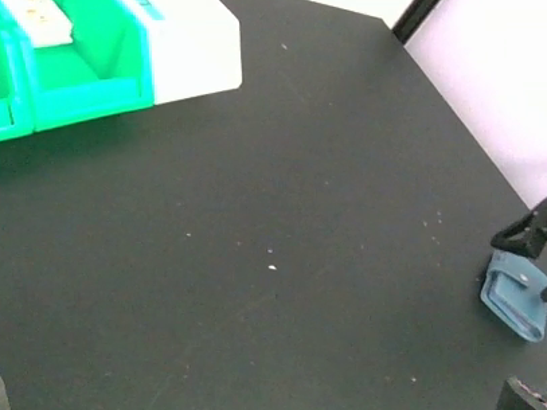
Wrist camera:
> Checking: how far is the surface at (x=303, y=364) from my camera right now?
0.416m
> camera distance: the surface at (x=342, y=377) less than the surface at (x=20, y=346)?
No
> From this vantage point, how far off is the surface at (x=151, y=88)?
0.475m
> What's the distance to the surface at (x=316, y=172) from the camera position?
0.585m
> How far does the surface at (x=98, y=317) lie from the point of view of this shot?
0.356m
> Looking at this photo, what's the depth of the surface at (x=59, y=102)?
0.404m
